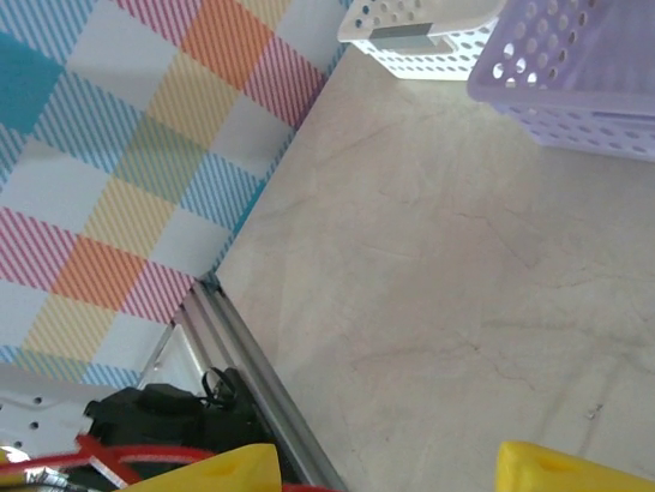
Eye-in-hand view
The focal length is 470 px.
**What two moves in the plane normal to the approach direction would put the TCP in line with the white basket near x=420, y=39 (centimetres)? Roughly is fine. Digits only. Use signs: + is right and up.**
+3, +9

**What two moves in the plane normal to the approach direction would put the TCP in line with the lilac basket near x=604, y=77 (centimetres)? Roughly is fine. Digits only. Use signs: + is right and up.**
+16, +6

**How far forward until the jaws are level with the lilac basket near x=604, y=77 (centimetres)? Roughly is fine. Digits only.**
29

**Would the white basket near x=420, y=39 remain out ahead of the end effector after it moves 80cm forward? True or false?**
False.

